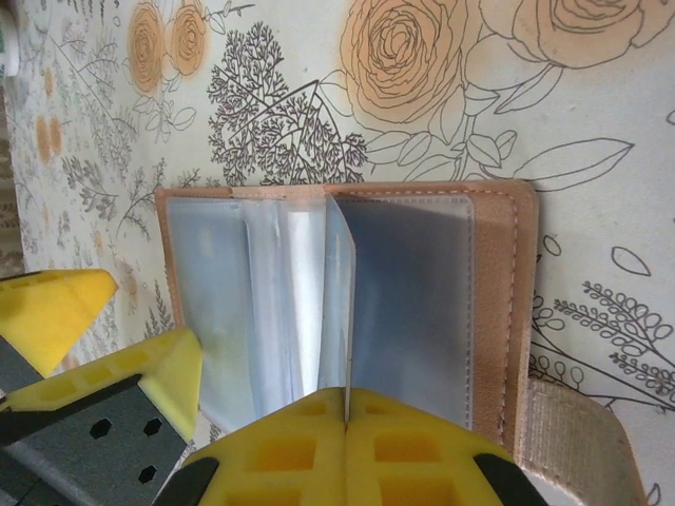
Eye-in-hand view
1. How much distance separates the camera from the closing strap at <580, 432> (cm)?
8.1 cm
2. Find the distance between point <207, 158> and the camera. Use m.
0.166 m
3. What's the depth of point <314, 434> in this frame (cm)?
7.0 cm
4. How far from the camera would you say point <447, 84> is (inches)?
3.6 in
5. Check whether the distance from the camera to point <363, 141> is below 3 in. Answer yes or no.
No
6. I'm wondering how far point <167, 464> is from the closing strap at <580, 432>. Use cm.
13.4 cm
